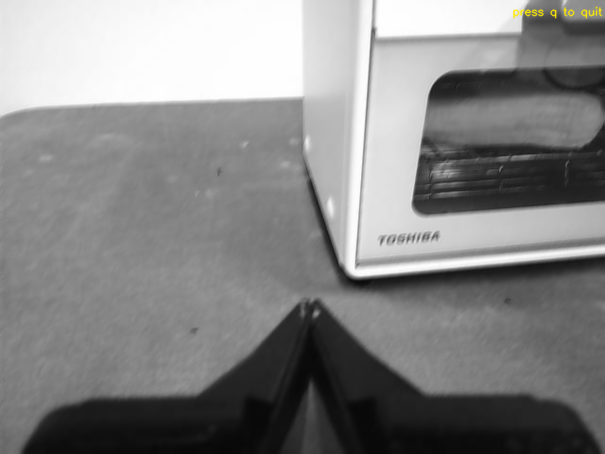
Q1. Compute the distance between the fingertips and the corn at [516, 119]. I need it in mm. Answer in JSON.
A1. {"answer_mm": 204}

